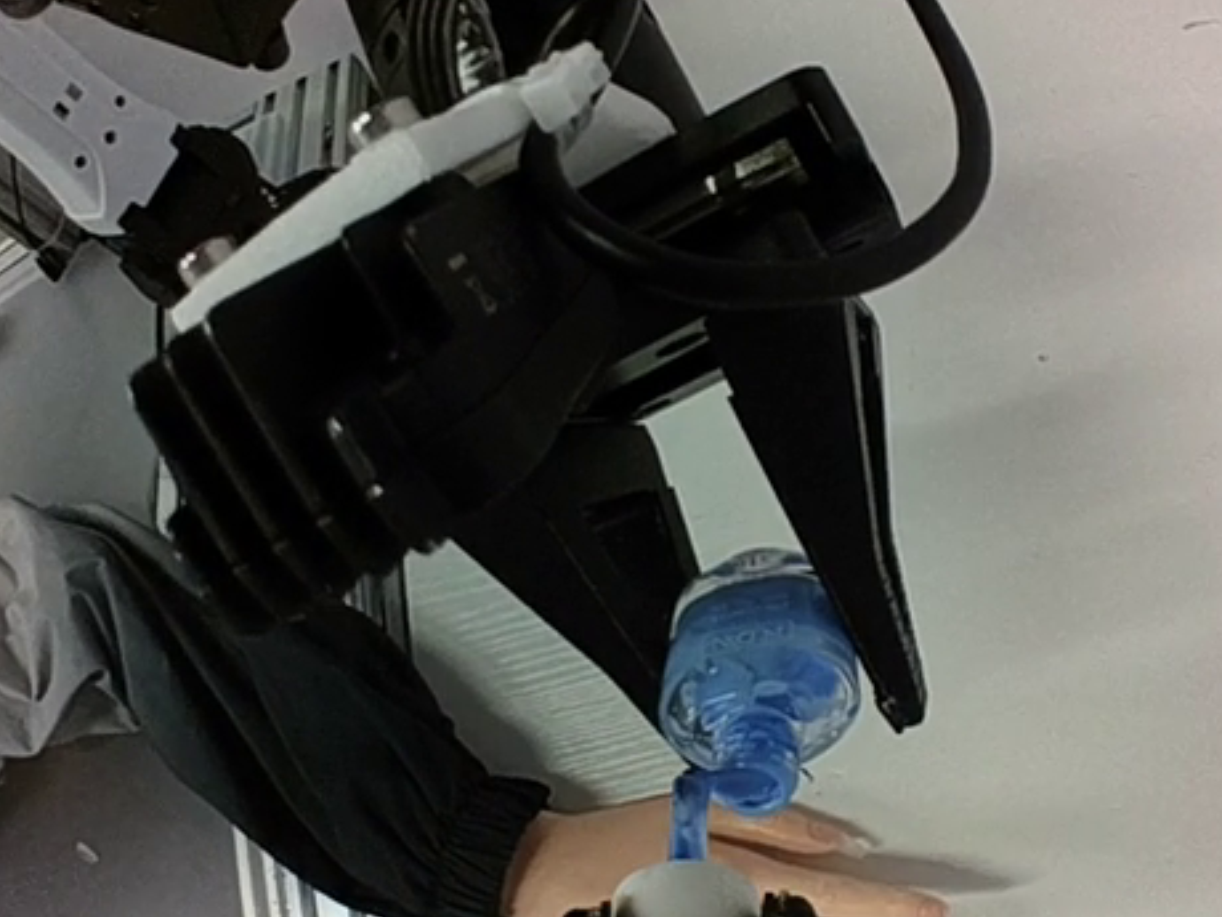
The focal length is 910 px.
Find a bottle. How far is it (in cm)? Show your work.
Location: (758, 655)
Opposite edges: (660, 704), (859, 704)
Span in pixels = 859 - 660 = 199 px
True span ≈ 3.1 cm
Depth = focal length * true span / span in pixels = 910 * 3.1 / 199 = 14.2 cm
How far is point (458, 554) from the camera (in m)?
0.449
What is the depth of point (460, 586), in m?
0.441
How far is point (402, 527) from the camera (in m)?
0.062
